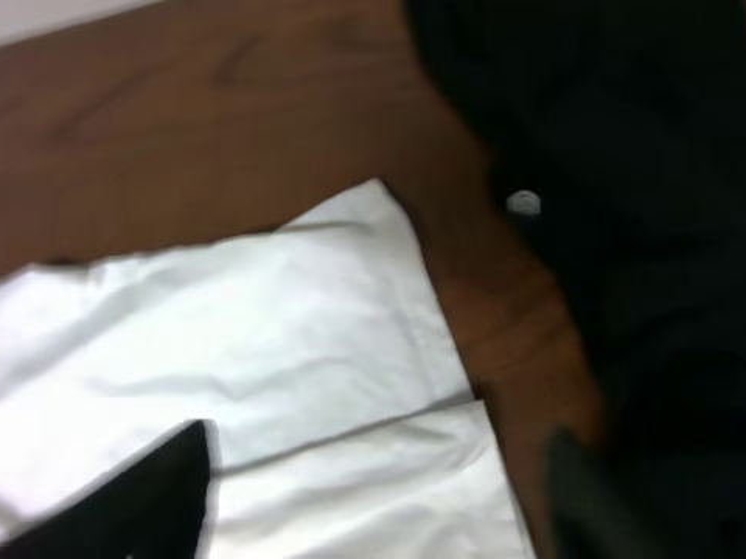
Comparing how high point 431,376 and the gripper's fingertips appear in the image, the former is higher.
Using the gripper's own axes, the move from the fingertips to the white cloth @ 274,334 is 7 cm left, 9 cm down and 20 cm forward.
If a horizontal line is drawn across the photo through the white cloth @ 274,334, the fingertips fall below it.
